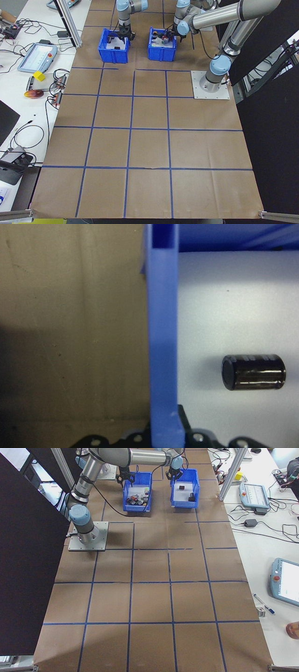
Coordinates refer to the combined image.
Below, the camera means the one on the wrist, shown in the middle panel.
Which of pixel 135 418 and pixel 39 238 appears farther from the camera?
pixel 135 418

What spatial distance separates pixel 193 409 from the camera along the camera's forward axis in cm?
24.3

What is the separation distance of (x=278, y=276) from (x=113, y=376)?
0.622 ft

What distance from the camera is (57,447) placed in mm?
262

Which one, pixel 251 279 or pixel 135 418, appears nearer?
pixel 251 279

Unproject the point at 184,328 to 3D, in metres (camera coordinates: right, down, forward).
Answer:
(0.034, -0.007, 0.229)

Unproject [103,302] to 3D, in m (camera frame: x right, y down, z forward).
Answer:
(-0.045, -0.033, 0.230)

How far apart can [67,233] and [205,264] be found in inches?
5.11

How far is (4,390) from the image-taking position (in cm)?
24.7

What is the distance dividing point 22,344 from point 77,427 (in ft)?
0.347

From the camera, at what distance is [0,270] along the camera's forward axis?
0.221 meters

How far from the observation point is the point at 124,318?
23.3cm

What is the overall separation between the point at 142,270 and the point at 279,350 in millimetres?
157

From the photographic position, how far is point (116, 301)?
0.754ft

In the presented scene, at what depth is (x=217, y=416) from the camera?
0.245 m

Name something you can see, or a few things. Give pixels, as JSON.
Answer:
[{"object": "black cylinder", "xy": [253, 372]}]

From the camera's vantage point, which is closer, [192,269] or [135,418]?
[192,269]

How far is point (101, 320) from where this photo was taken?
0.233 metres
